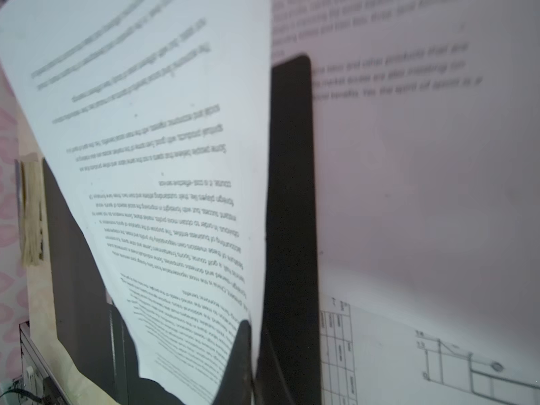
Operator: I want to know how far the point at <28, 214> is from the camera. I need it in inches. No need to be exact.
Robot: That's 15in.
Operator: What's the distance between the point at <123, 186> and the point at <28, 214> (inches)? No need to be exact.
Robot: Approximately 17in.
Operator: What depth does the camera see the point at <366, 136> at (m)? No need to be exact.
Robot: Approximately 0.12m.
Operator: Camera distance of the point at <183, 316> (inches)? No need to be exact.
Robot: About 5in.
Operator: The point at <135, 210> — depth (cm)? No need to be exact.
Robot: The camera is 13cm from the point at <135, 210>.
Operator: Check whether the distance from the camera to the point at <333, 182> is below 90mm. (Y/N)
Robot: N
